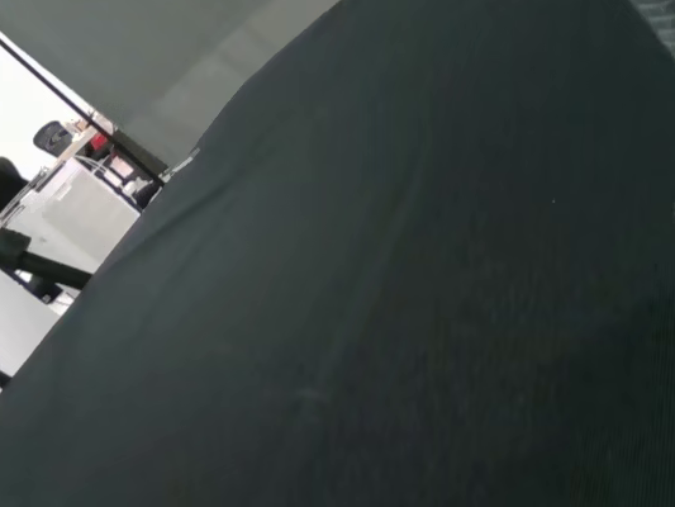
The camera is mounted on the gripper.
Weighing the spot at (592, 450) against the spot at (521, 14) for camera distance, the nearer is the spot at (592, 450).
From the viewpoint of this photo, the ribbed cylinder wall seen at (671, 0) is 146 millimeters away.
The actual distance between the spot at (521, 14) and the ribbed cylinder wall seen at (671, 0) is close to 223 millimeters.
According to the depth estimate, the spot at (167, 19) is 2079 millimeters from the camera.
